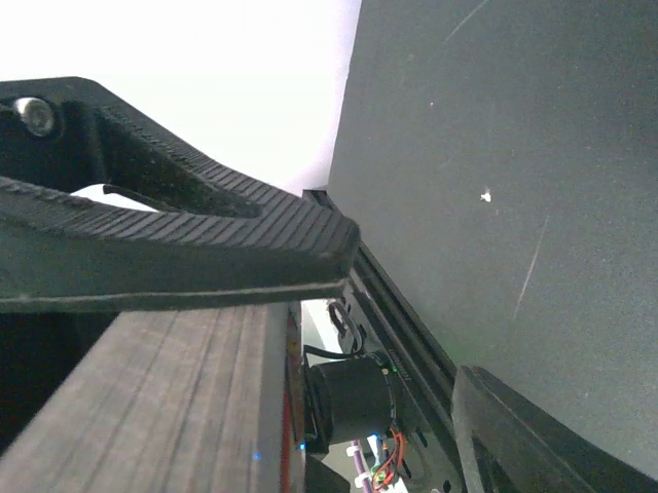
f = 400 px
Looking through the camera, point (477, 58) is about 0.244 m away.
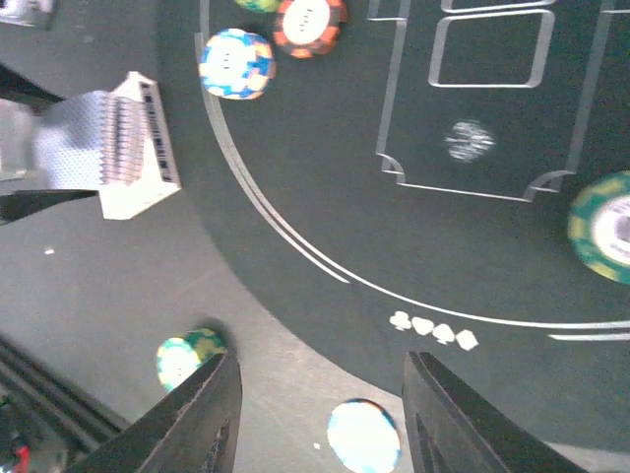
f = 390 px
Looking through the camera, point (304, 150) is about 0.226 m away.
